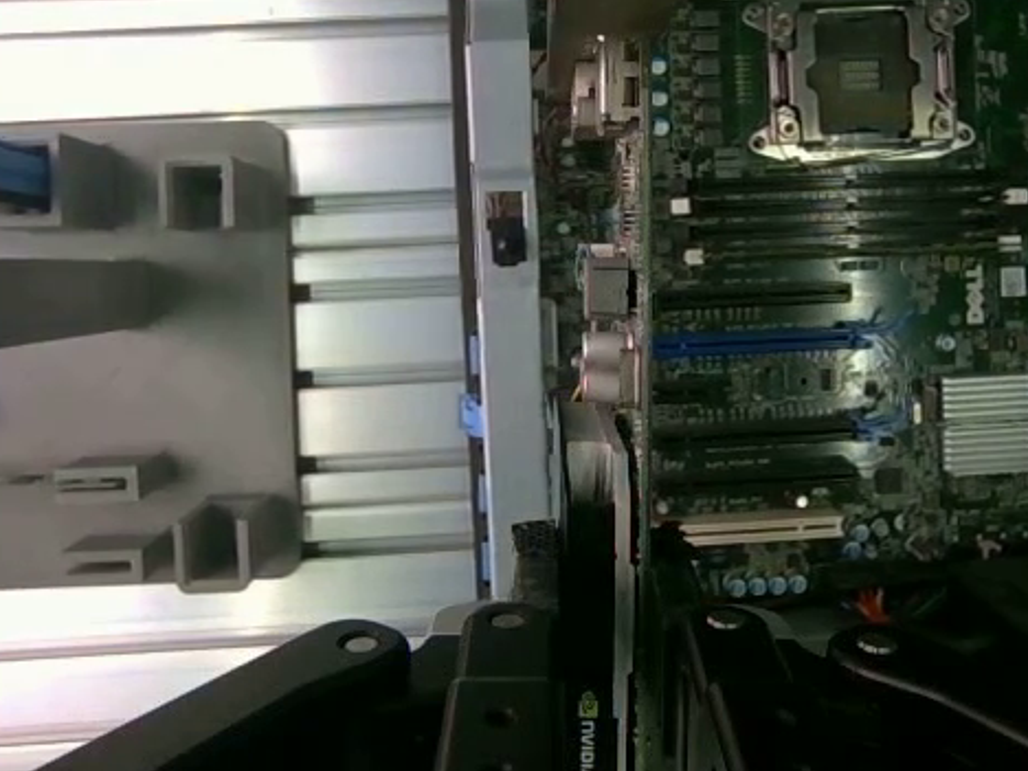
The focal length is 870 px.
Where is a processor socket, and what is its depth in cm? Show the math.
Location: (859, 58)
Opposite edges: (770, 80), (952, 71)
Apparent size = sqrt((952 - 770)^2 + (80 - 71)^2) = 182 px
True size ≈ 8.2 cm
Depth = focal length * true size / apparent size = 870 * 8.2 / 182 = 39.2 cm
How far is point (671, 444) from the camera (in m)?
0.38
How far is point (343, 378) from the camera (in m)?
0.40
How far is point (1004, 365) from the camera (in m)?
0.39
